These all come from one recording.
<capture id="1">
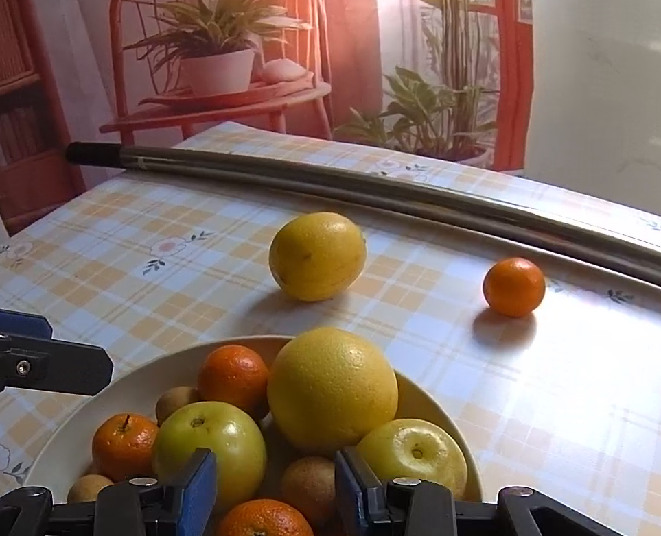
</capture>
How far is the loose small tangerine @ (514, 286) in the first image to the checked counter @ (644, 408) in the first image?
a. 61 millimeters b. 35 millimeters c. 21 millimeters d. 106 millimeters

d

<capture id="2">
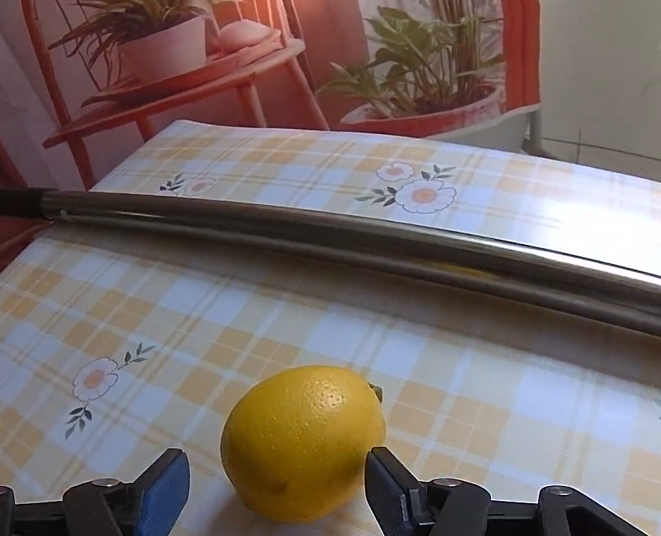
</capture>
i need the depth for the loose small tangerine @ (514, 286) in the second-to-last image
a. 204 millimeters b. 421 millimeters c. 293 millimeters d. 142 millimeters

c

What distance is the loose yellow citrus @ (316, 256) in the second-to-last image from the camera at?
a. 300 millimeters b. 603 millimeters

a

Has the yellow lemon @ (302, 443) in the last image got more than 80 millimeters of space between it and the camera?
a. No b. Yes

b

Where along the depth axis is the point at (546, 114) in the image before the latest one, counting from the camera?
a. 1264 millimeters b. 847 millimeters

a

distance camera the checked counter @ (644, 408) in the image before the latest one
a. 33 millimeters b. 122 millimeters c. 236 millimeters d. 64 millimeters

c

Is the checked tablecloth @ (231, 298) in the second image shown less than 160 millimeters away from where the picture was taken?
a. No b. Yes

a

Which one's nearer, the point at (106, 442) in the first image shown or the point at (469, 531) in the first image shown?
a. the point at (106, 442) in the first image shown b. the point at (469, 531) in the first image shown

b

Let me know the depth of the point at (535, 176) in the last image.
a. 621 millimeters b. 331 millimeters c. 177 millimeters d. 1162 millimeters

b

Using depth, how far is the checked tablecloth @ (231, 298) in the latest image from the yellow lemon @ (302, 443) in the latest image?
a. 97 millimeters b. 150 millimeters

b

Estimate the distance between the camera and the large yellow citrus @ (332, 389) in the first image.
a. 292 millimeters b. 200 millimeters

b

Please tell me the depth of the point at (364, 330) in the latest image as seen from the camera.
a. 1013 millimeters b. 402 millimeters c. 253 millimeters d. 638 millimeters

c

